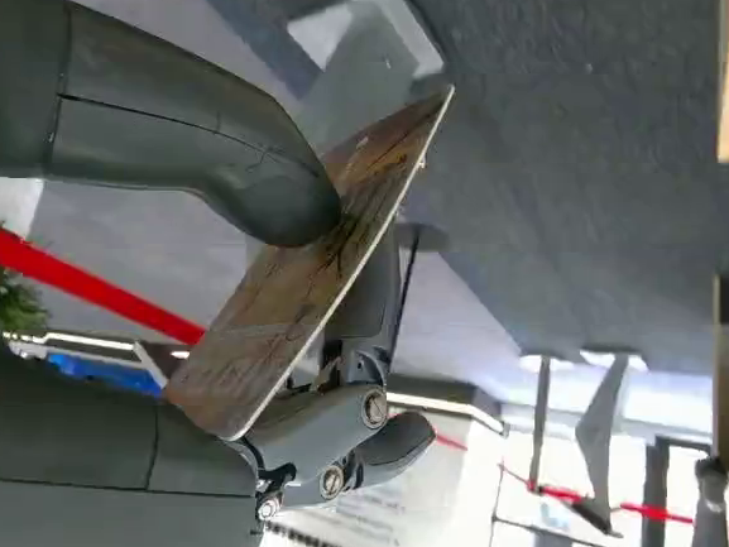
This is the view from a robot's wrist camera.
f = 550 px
* **the surface at [225, 8] range from camera:** 149 cm
* **depth reading for the surface at [176, 14]:** 155 cm
* **the surface at [514, 61] depth value:** 149 cm
* **d(the surface at [641, 37], the surface at [561, 104]):** 29 cm
* **dist the surface at [225, 8] to the surface at [422, 10]:** 54 cm
